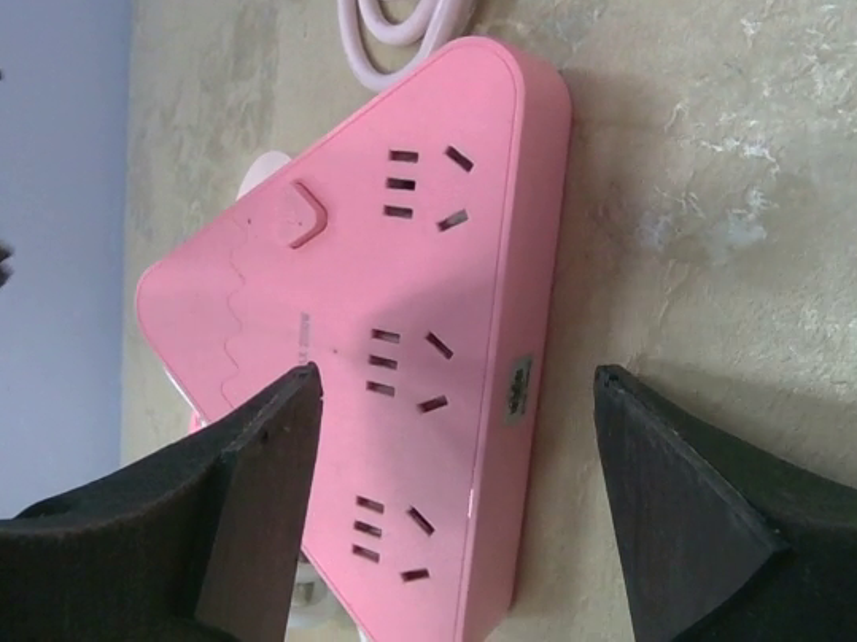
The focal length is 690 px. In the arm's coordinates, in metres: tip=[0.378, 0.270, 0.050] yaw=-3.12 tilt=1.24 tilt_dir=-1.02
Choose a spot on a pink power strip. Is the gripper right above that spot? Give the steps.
Pink power strip: at (368, 272)
Spot straight below the gripper: (474, 391)
Error right in the image ≈ -0.020 m
Error up in the image ≈ 0.027 m
Image right, in the arm's axes = (cos(yaw), sin(yaw)) = (cos(-3.12), sin(-3.12)) = (-1.000, -0.022)
Image up, in the arm's axes = (-sin(yaw), cos(yaw)) = (0.022, -1.000)
Move = error right × image right + error up × image up = -0.020 × (-1.000, -0.022) + 0.027 × (0.022, -1.000) = (0.021, -0.027) m
Goal = tip + move = (0.378, 0.270) + (0.021, -0.027) = (0.399, 0.243) m
Length of the move = √(0.021² + (-0.027)²) = 0.034 m
Lined up (within 0.02 m)? 0.034 ≥ 0.02, so no
